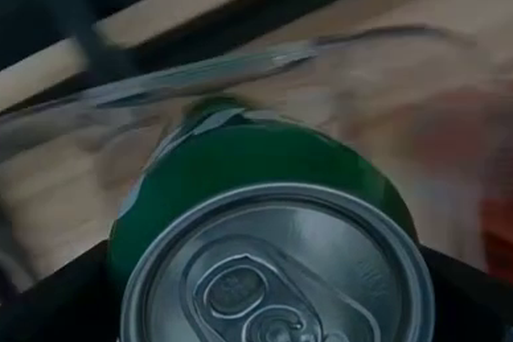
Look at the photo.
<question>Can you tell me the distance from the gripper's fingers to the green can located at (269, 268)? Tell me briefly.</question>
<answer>It measures 3.7 cm.</answer>
